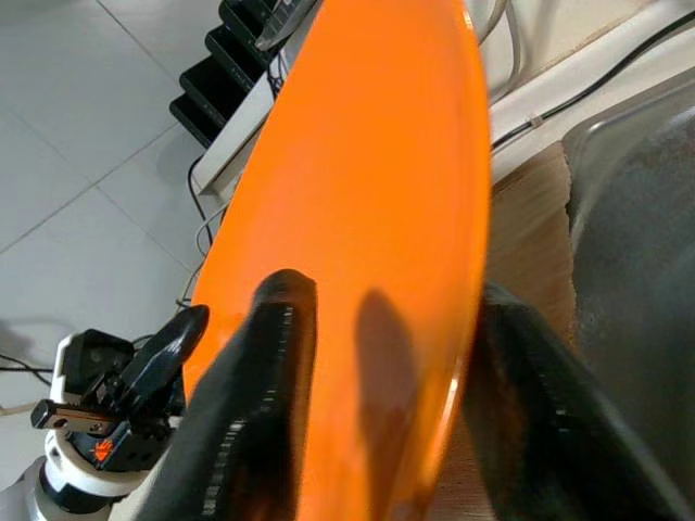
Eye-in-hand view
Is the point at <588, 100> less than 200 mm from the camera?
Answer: No.
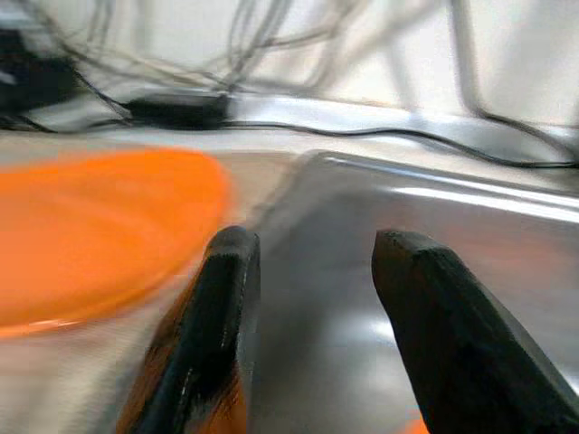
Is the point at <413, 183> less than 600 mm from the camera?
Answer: Yes.
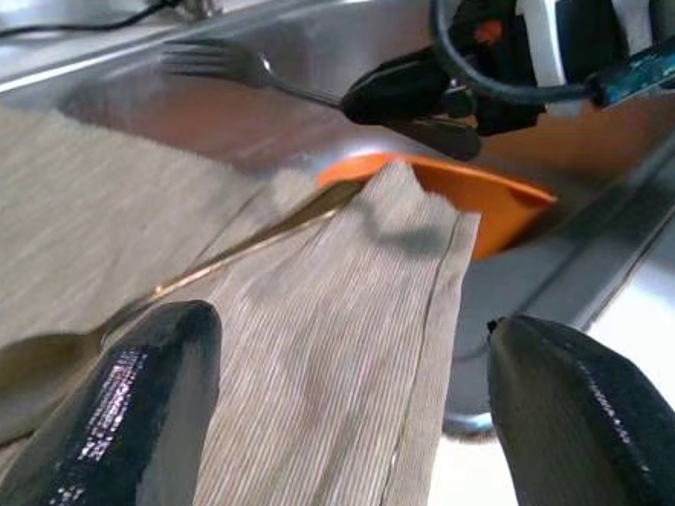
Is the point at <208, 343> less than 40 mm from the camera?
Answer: No.
